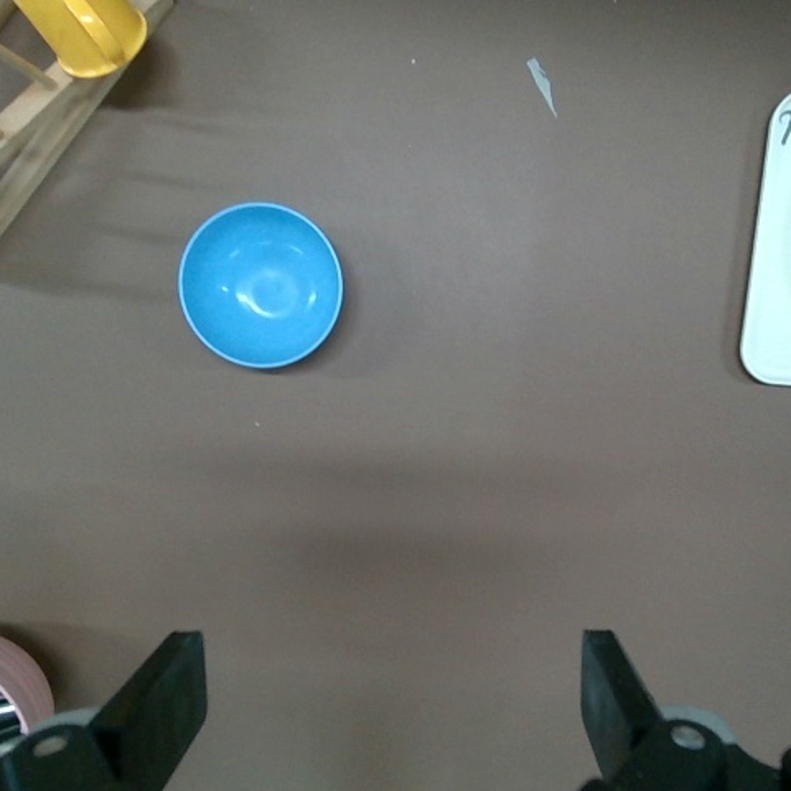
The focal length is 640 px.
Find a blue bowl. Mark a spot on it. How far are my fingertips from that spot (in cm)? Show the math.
Where the fingertips would meet: pixel (395, 644), depth ≈ 16.4 cm
Blue bowl: pixel (259, 280), depth ≈ 56.4 cm
Ahead = object depth − fingertip depth = 56.4 − 16.4 = 40.0 cm
Right of the fingertips ≈ -14.6 cm
Down from the fingertips ≈ -17.0 cm
Straight-line distance = √(ahead² + right² + down²) = √(40.0² + (-14.6)² + (-17.0)²) = 45.8 cm
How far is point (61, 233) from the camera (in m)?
0.566
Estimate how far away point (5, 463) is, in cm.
58.9
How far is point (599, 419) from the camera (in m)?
0.603
